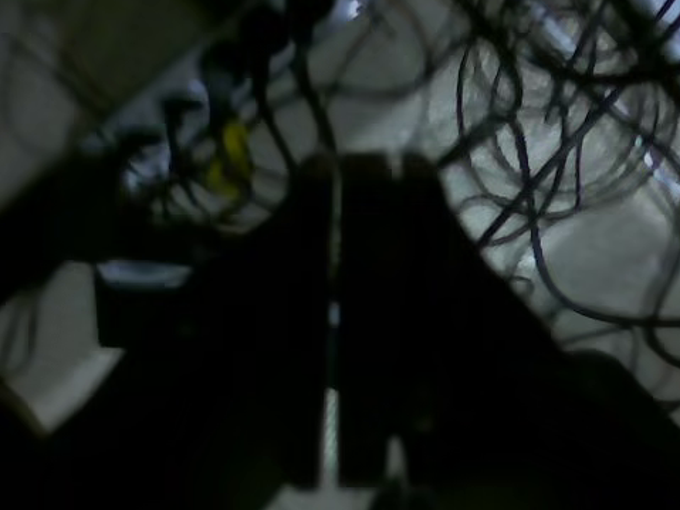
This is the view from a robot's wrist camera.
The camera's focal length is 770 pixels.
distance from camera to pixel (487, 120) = 675 mm
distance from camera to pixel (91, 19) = 687 mm
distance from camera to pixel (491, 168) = 687 mm
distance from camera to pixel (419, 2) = 649 mm
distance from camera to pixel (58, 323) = 736 mm
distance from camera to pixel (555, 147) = 678 mm
